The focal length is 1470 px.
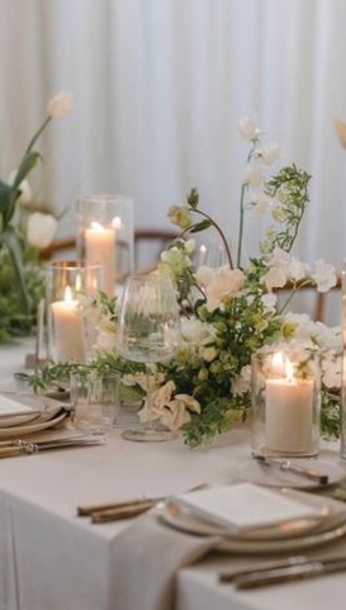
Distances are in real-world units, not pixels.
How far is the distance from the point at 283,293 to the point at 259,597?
3.11m

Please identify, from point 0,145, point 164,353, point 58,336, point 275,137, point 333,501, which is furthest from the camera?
point 0,145

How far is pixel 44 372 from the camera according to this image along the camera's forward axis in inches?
103

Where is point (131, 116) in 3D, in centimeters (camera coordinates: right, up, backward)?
(-17, 75, -588)

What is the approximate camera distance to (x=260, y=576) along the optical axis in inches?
67.5

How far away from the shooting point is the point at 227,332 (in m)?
2.44

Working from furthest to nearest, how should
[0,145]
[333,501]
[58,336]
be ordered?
[0,145] > [58,336] > [333,501]

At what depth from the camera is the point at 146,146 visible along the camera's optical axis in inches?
231

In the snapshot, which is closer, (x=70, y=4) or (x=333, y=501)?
(x=333, y=501)

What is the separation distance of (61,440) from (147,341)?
0.21 meters

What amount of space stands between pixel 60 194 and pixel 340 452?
13.4 feet

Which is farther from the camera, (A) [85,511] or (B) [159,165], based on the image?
(B) [159,165]

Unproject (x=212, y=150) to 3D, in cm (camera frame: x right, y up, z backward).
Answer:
(15, 58, -554)

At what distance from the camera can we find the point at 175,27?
563 centimetres

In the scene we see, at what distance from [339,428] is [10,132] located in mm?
4319

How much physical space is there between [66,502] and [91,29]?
166 inches

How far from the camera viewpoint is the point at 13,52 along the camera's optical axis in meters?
6.37

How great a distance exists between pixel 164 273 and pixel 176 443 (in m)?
0.28

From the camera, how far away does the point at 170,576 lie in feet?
5.70

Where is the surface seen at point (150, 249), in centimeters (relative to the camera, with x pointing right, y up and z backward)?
(-9, 22, -586)

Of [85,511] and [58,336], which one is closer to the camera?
[85,511]

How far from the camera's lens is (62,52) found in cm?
616

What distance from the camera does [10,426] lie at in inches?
94.9
